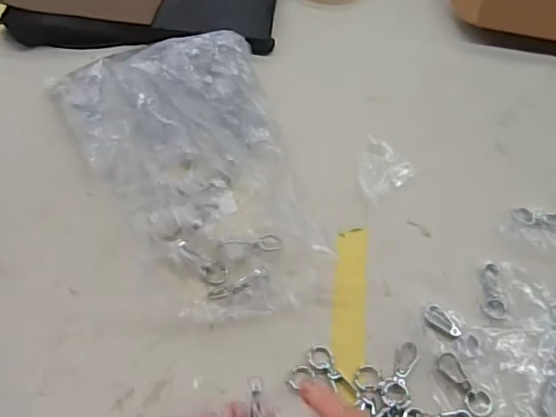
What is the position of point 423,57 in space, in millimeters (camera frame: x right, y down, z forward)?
(147, -154, 572)

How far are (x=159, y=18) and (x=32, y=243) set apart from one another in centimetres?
26.4

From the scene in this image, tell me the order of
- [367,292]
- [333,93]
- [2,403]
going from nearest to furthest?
[2,403] → [367,292] → [333,93]

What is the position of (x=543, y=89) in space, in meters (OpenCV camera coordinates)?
(0.267, -0.120, 0.568)

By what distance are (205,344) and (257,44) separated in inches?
12.22

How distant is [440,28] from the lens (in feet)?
1.977

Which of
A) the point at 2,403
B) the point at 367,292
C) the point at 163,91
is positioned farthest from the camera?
the point at 163,91

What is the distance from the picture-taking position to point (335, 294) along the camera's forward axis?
0.416 metres

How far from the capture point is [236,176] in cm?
45.8

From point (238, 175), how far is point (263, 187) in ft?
0.074

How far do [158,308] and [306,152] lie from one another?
0.179 meters

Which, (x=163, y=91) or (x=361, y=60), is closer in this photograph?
(x=163, y=91)

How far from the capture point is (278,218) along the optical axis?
44.8 centimetres

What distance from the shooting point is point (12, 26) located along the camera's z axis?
0.549m

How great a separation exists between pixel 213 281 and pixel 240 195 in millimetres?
77

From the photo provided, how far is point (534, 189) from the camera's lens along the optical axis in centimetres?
49.5

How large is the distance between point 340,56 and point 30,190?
31.7 cm

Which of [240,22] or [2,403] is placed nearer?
[2,403]

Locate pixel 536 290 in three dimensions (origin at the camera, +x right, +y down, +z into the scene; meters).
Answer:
(0.198, 0.063, 0.432)

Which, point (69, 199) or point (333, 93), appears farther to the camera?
point (333, 93)

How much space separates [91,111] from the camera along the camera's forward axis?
45.9cm

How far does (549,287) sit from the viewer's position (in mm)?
433

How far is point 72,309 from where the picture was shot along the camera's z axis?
39.7 centimetres
